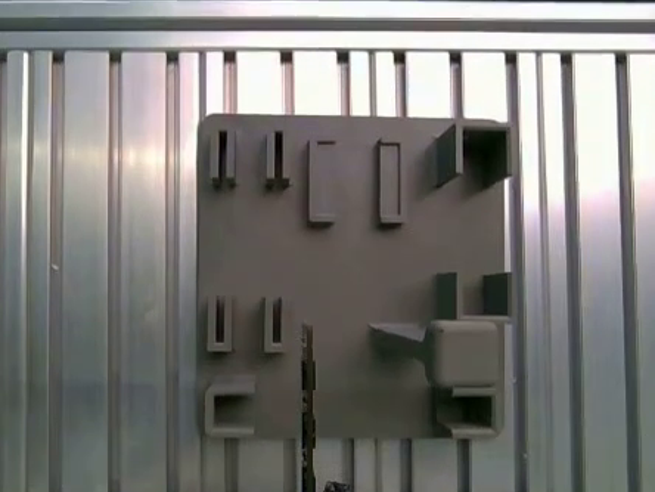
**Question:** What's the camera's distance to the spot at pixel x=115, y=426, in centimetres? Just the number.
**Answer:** 37.4

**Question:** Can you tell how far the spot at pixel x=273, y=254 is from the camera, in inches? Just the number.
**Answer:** 15.4

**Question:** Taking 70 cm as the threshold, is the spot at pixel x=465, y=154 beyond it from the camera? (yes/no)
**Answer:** no

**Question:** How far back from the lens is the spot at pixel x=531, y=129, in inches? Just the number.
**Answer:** 16.9

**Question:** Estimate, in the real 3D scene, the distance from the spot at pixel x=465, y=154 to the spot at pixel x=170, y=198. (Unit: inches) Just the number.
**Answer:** 8.0

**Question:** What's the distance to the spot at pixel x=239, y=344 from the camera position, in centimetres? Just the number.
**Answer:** 38.3

